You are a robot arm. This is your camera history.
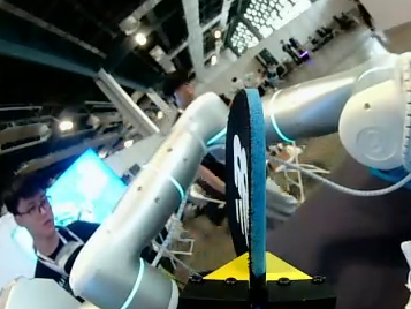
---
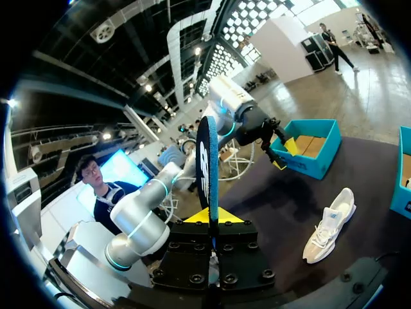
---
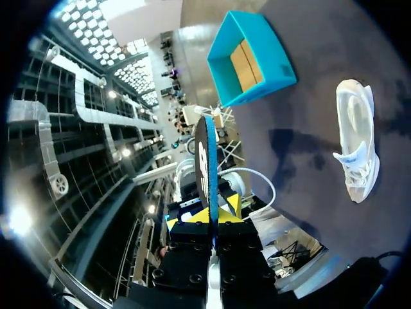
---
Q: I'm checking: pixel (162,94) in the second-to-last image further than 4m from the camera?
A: Yes.
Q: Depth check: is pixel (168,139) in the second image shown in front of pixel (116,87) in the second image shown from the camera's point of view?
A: No.
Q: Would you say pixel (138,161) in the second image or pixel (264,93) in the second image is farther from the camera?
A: Pixel (264,93) in the second image.
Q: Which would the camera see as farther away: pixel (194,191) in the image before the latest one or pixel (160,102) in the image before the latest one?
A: Pixel (160,102) in the image before the latest one.
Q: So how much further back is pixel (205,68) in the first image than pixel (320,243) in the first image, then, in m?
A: 7.61m.
